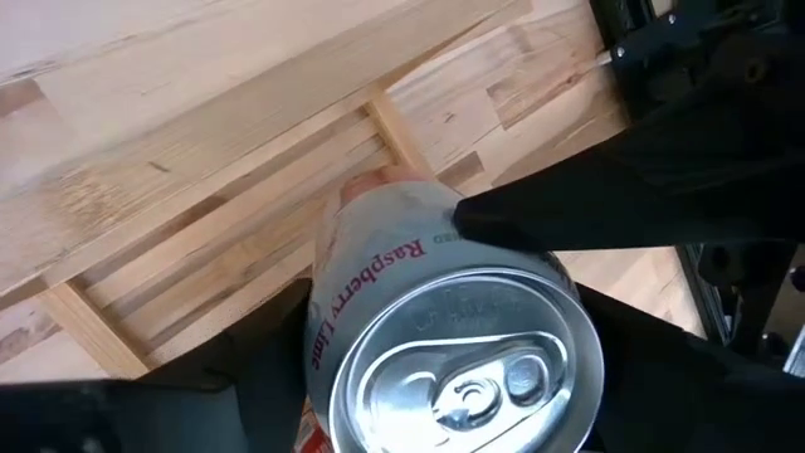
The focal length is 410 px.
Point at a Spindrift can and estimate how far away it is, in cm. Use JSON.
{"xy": [454, 359], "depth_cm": 7.7}
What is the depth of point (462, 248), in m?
0.079
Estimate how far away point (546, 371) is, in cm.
8.1
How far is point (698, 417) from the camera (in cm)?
6.1
